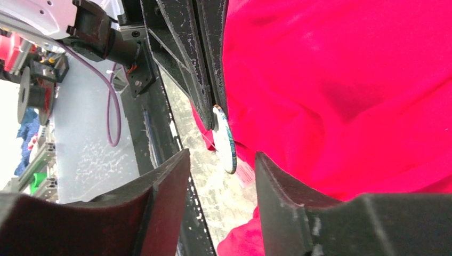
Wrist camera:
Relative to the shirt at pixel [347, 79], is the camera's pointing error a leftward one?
Yes.

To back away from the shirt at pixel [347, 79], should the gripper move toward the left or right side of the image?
Left.

